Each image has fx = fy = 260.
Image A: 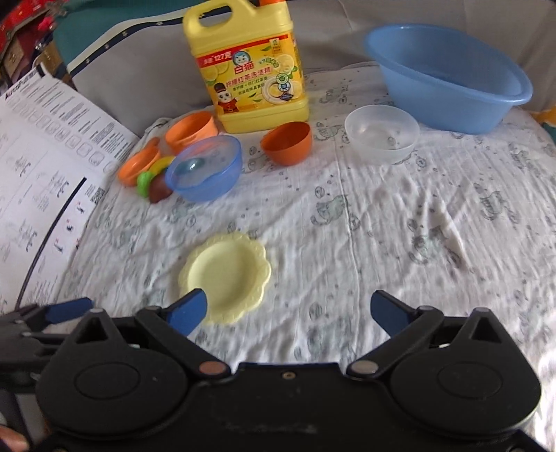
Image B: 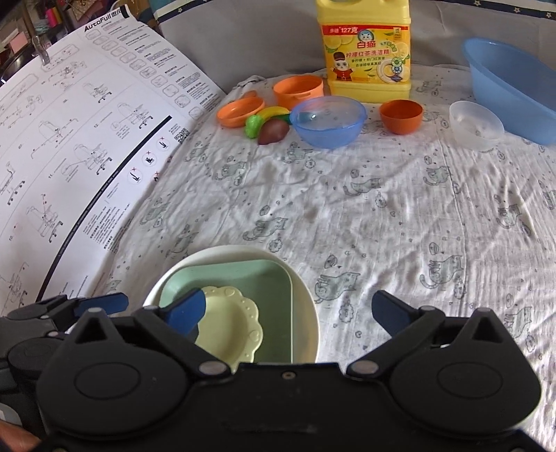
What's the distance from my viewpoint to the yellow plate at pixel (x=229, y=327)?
Approx. 22.0cm.

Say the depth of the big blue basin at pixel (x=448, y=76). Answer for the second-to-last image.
Approx. 36.4cm.

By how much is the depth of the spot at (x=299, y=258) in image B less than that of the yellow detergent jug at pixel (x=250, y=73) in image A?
5.6cm.

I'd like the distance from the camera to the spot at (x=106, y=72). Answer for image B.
Approx. 40.3cm.

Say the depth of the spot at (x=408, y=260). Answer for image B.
Approx. 22.7cm.

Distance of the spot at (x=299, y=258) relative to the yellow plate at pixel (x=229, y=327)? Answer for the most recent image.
Approx. 9.4cm.

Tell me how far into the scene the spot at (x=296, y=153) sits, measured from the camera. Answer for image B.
Approx. 35.5cm.

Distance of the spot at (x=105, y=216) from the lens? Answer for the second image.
Approx. 36.7cm.

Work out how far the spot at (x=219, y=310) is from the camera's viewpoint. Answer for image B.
Approx. 23.2cm.

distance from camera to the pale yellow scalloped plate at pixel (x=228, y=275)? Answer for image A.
Approx. 24.7cm.

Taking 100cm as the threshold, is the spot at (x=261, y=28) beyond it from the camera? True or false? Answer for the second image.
False.

